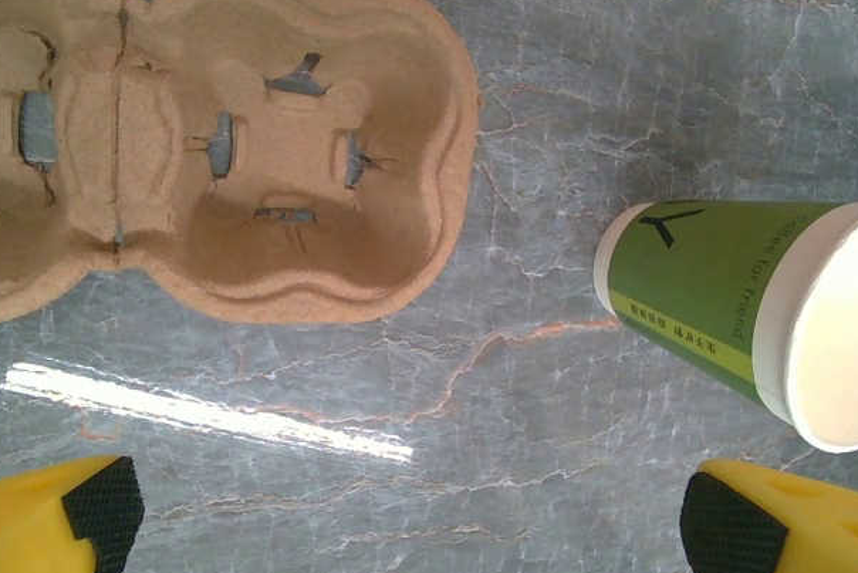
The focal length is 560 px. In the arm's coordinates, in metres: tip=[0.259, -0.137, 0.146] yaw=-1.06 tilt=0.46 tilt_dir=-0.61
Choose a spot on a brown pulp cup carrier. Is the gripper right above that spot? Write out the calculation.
Brown pulp cup carrier: at (226, 148)
Spot straight below the gripper: (292, 320)
Gap right in the image ≈ -0.011 m
Gap up in the image ≈ 0.052 m
Image right, in the arm's axes = (cos(yaw), sin(yaw)) = (cos(-1.06), sin(-1.06)) = (0.489, -0.872)
Image up, in the arm's axes = (-sin(yaw), cos(yaw)) = (0.872, 0.489)
Move = gap right × image right + gap up × image up = -0.011 × (0.489, -0.872) + 0.052 × (0.872, 0.489) = (0.040, 0.035) m
New position = tip + move = (0.259, -0.137) + (0.040, 0.035) = (0.299, -0.102) m
Distance to move = √(0.040² + 0.035²) = 0.053 m
Lined up (within 0.02 m)? 0.053 ≥ 0.02, so no
